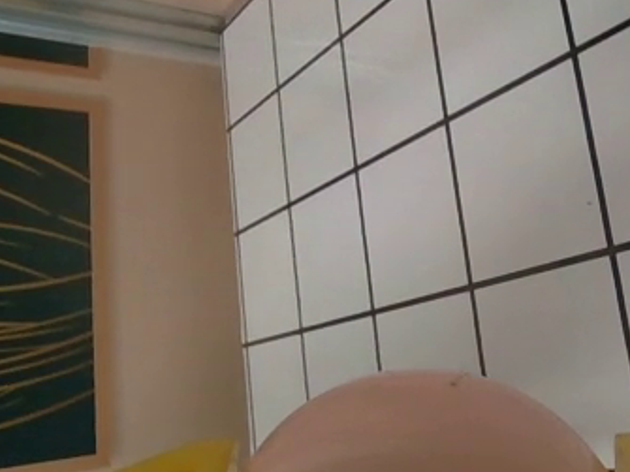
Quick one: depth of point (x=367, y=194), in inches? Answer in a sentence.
The camera sees point (x=367, y=194) at a depth of 19.9 inches.
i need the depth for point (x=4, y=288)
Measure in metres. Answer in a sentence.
From the viewpoint of this photo, point (x=4, y=288) is 0.659 metres away.
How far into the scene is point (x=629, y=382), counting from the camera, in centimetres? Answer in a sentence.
From the viewpoint of this photo, point (x=629, y=382) is 32.2 centimetres away.
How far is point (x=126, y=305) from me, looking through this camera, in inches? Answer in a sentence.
Measured from the camera, point (x=126, y=305) is 27.5 inches away.
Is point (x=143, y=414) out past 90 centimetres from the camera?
No.
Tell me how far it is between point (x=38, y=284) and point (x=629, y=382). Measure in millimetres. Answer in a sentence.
distance from point (x=38, y=284) to point (x=629, y=382) is roughly 513 millimetres
